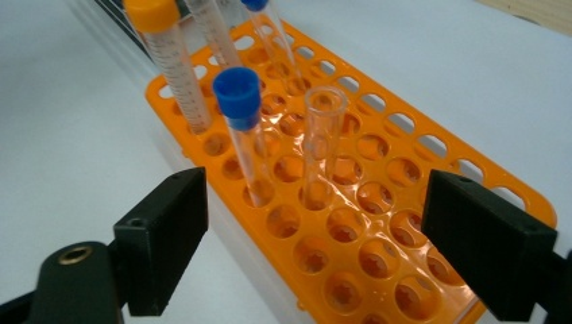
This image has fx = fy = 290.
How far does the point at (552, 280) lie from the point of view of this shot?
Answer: About 0.061 meters
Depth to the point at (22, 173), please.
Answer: About 0.258 meters
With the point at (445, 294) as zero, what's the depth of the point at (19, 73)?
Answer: About 0.200 meters
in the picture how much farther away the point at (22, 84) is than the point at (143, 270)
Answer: About 0.252 meters
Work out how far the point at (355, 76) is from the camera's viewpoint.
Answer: About 0.197 meters
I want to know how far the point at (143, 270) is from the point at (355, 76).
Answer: About 0.174 meters
